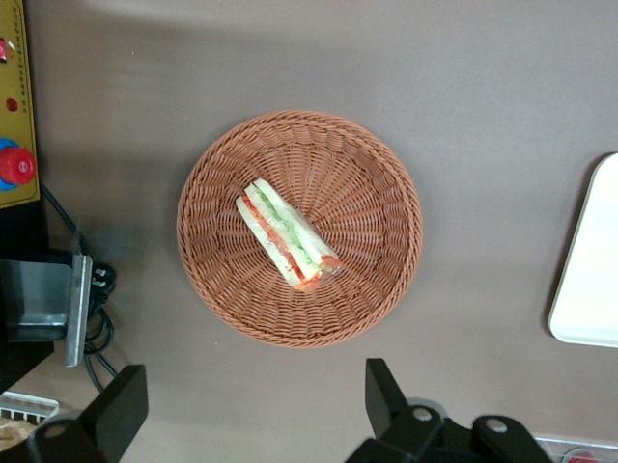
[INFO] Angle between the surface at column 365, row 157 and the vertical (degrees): 23°
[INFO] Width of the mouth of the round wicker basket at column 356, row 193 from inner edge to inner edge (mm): 275 mm
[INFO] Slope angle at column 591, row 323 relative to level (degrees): 2°
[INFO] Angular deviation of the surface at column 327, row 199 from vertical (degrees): 88°
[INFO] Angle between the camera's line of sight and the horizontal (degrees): 75°
